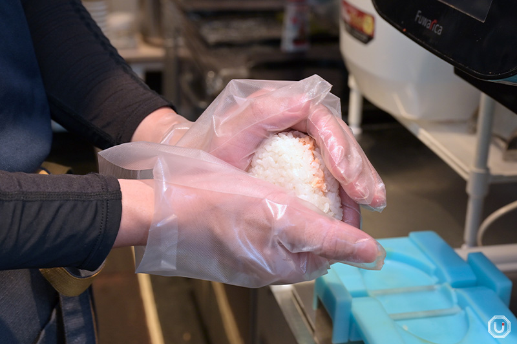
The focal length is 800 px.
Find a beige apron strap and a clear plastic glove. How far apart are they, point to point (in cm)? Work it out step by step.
Beige apron strap: at (68, 280), depth ≈ 58.9 cm
Clear plastic glove: at (232, 222), depth ≈ 51.9 cm
Gap in the image plane ≈ 13.3 cm
Depth gap = 58.9 − 51.9 = 7.0 cm
Straight-line distance = √(gap in the image plane² + depth gap²) = √(13.3² + 7.0²) = 15.0 cm
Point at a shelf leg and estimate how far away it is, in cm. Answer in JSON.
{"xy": [479, 171], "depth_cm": 73.7}
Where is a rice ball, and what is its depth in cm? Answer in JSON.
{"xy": [298, 170], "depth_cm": 56.6}
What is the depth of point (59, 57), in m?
0.675
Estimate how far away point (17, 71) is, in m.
0.621
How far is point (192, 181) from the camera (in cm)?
52.8
